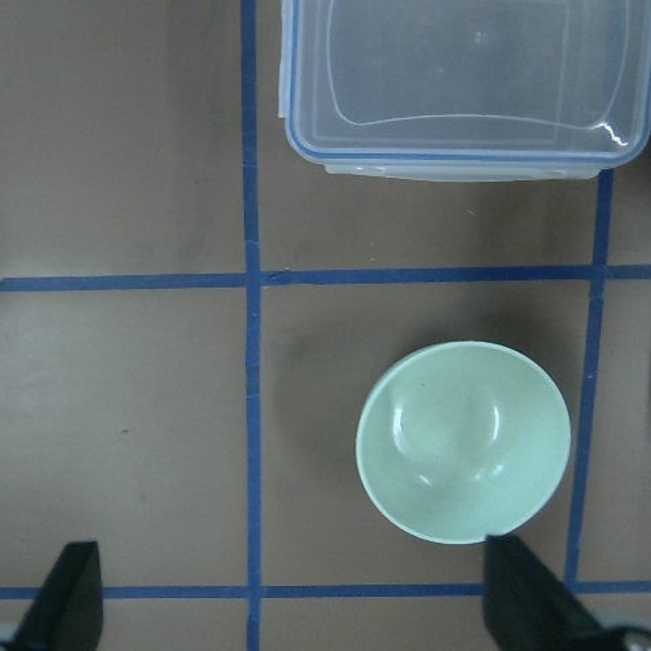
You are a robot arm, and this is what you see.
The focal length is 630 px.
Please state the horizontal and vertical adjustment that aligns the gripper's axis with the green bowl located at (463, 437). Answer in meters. Go 0.145 meters to the right and 0.054 meters down.
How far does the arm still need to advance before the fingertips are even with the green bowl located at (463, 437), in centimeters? 28.6 centimeters ahead.
